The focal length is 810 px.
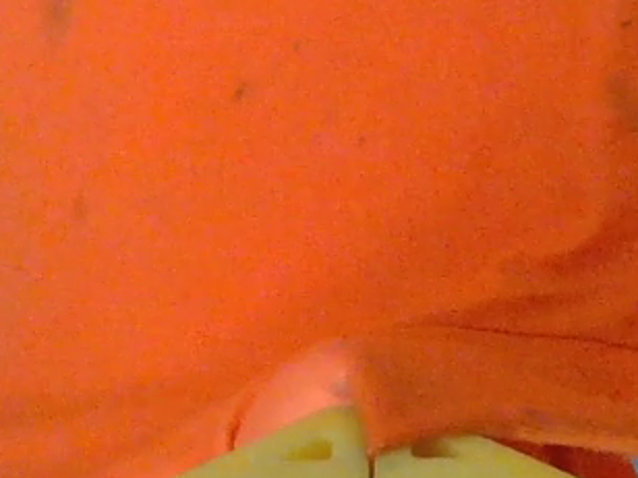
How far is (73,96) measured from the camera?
1.123 ft

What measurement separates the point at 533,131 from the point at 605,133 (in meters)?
0.020

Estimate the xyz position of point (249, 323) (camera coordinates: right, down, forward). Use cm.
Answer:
(-2.3, 2.8, 28.6)

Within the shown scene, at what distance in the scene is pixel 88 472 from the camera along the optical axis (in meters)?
0.336

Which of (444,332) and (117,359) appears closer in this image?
(444,332)

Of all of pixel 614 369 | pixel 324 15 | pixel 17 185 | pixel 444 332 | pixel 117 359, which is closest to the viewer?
pixel 614 369

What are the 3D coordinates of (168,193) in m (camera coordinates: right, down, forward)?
(-0.056, -0.018, 0.309)

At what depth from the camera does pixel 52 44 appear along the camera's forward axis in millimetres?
348

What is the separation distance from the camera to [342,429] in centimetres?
8.7

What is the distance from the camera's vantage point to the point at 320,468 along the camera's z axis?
79mm

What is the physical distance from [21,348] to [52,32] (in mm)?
141

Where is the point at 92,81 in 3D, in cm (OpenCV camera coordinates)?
(-9.3, -6.5, 33.3)

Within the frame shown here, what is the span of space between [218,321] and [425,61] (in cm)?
12.3

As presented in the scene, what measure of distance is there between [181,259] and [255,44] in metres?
0.086

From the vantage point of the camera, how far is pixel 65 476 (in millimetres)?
344

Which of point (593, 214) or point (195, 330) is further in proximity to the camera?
point (195, 330)

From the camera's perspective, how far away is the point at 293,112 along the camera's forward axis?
26.6cm

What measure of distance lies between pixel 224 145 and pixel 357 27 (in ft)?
0.227

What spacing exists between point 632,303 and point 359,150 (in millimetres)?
94

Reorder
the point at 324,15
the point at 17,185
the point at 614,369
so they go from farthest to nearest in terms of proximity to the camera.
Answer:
the point at 17,185 > the point at 324,15 > the point at 614,369

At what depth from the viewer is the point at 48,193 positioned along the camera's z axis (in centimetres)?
35.8

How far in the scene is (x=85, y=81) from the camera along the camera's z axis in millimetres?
335

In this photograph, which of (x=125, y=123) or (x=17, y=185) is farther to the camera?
(x=17, y=185)
